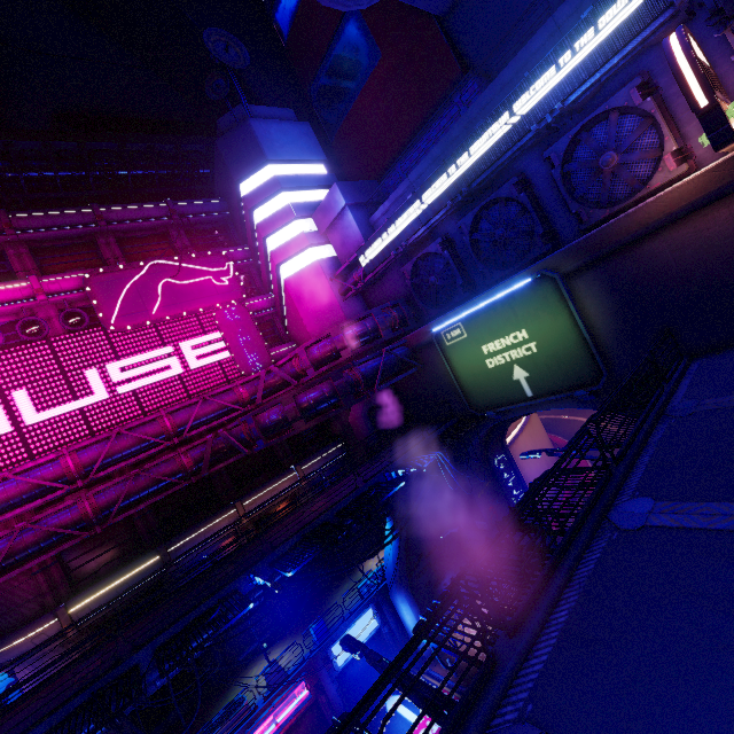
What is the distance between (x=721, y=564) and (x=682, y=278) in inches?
457

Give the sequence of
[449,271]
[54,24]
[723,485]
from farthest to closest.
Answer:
1. [54,24]
2. [449,271]
3. [723,485]

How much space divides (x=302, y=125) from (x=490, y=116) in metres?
21.9

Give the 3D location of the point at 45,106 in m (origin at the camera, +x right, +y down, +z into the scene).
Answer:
(-42.21, -34.24, 48.16)

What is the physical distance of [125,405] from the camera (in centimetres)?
2316

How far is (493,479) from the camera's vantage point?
26094 millimetres

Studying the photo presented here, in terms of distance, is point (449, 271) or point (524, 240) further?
point (449, 271)

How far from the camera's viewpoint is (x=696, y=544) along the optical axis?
5863 mm

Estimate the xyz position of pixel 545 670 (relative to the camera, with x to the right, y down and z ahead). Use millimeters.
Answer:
(2466, 4194, 5074)

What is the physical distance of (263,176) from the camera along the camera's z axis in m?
30.0

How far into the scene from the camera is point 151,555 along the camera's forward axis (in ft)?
73.5

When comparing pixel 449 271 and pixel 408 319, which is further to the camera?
pixel 408 319

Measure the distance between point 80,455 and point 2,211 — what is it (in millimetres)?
16563

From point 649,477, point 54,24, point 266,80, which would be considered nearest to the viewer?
point 649,477

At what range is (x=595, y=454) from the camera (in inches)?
1490

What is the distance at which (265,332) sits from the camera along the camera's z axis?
31922 millimetres

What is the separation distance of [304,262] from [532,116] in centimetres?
1892

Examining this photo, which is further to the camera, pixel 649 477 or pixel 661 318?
pixel 661 318

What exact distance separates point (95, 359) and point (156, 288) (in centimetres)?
633

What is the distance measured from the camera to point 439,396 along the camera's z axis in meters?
23.8

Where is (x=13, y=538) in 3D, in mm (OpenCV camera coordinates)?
(-16886, 8183, 17516)

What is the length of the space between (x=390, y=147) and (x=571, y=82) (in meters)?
19.0

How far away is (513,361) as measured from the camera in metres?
18.4
